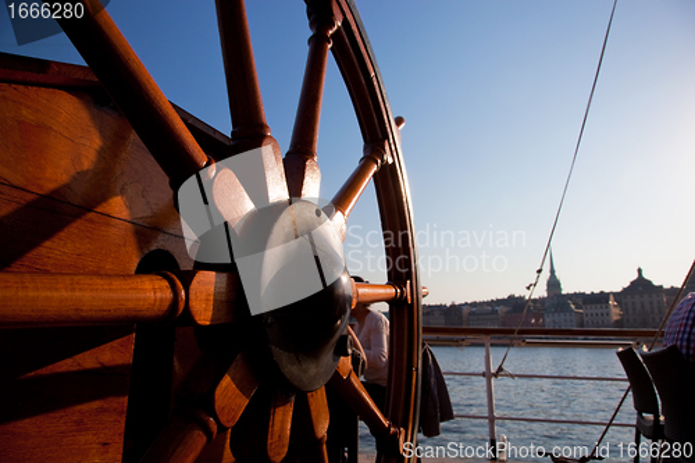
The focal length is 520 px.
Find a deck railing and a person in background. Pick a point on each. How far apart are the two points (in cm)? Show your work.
Deck railing: at (534, 341), depth ≈ 392.5 cm
Person in background: at (373, 349), depth ≈ 357.2 cm
Difference in the image plane ≈ 122.6 cm
Depth difference = 392.5 − 357.2 = 35.3 cm
Straight-line distance = √(difference in the image plane² + depth difference²) = √(122.6² + 35.3²) = 127.6 cm
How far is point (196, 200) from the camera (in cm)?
205.6
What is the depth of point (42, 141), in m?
1.99
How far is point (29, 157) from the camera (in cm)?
197.3
